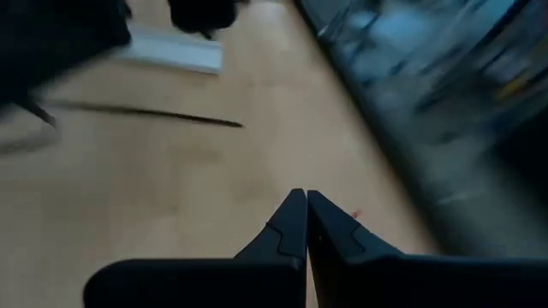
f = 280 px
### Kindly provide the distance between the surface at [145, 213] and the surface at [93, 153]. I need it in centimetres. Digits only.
7.1

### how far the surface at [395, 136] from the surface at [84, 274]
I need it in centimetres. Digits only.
30.0

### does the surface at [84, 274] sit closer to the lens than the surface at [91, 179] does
Yes

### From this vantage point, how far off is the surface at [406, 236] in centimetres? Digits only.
25.8

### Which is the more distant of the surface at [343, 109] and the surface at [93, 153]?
surface at [343, 109]

